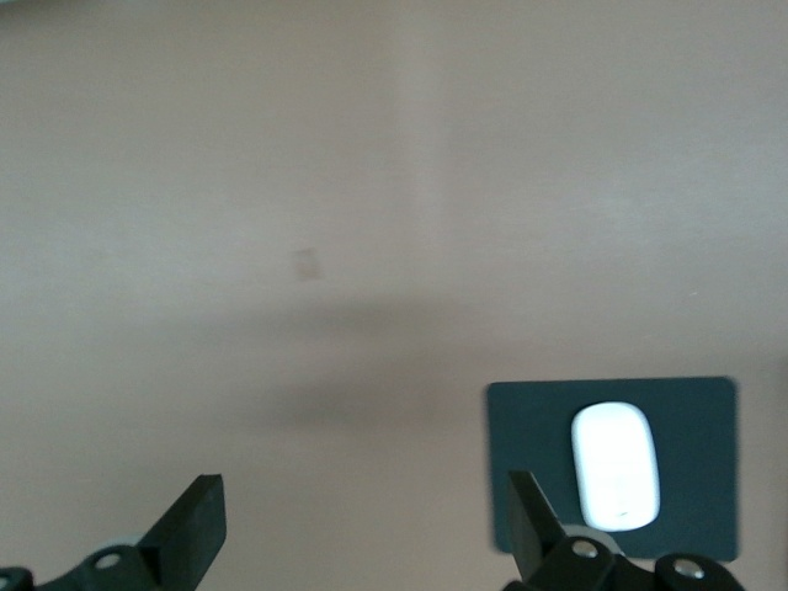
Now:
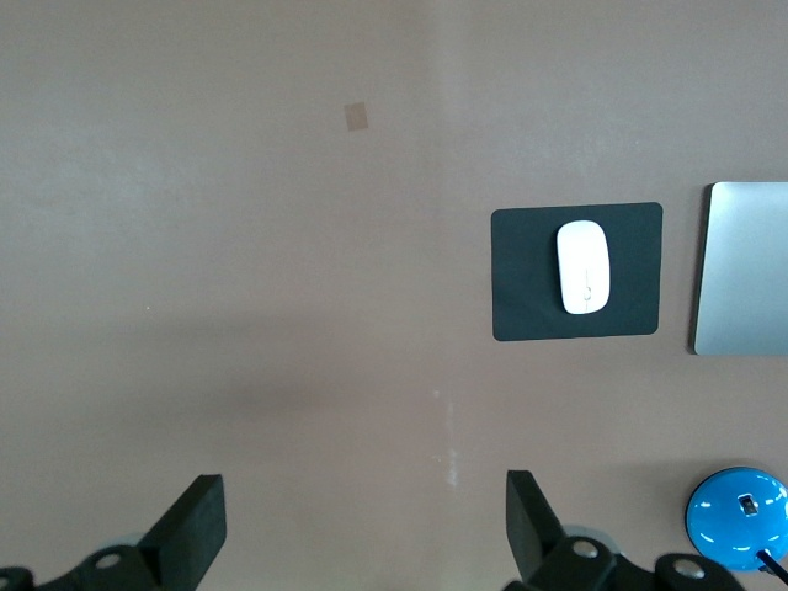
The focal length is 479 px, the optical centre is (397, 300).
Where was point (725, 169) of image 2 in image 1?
out of view
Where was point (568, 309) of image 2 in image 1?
[595, 522]
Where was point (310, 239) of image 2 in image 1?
[256, 411]
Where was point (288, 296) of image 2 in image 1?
[232, 477]
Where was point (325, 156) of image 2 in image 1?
[271, 313]
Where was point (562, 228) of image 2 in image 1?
[583, 412]
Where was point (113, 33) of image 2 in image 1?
[44, 177]
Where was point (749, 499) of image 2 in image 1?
out of view
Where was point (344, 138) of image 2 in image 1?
[293, 291]
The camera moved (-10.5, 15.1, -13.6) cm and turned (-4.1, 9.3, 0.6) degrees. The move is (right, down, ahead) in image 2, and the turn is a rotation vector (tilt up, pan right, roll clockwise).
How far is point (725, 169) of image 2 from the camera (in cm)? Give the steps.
In image 1: out of view, so can't triangulate
Estimated depth ≈ 56.2 cm
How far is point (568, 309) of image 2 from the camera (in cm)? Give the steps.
In image 1: (595, 522)
Lens distortion: small
Without the rotation = (595, 522) rotated by (4.1, -9.3, -0.6) degrees = (507, 470)
Parallax in y = 470 - 309 = 161 px
Pixels from centre = 470 - 300 = 170 px
Depth = (focal length · move down - pixels from centre · move ahead) / parallax = (479 · 15.1 - 170 · (-13.6)) / 161 = (7232.9 - (-2312)) / 161 = 9544.9 / 161 = 59.3 cm
